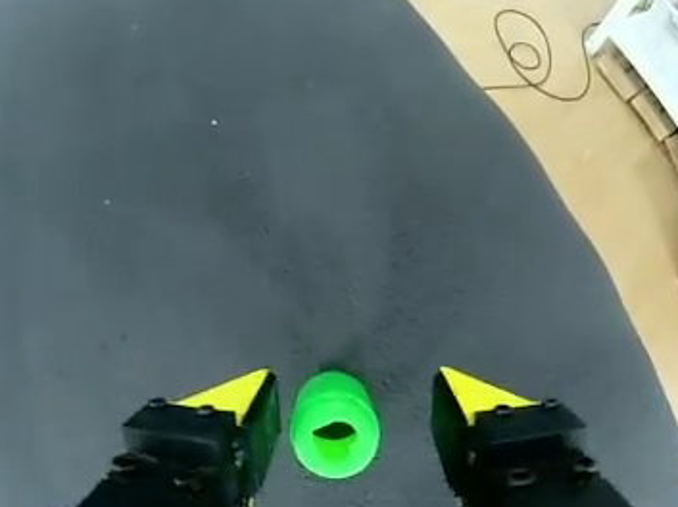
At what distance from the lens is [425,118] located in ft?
0.550

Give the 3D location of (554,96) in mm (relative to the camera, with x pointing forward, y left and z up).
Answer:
(1033, -643, 468)

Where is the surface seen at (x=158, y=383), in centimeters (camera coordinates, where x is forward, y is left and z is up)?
(14.6, 7.2, -5.2)

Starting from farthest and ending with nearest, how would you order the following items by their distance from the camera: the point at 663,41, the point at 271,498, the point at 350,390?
the point at 663,41 > the point at 271,498 > the point at 350,390

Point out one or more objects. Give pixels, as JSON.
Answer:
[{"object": "green cylinder", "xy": [335, 427]}]

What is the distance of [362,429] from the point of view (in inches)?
4.17

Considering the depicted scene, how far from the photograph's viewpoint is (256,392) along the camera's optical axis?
0.101 meters

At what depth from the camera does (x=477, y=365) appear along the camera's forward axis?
0.485 feet

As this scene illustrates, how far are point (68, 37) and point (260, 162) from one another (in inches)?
6.45

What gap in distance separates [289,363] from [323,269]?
0.125 feet

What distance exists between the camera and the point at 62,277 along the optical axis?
0.153 metres

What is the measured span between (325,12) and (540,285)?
0.544 feet

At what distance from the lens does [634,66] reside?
93.4cm

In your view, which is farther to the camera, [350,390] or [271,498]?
[271,498]

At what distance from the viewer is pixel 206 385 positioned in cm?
14.6

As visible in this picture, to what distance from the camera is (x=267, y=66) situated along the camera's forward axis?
0.173 meters

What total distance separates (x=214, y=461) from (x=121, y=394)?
9.7cm

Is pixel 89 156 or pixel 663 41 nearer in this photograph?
pixel 89 156
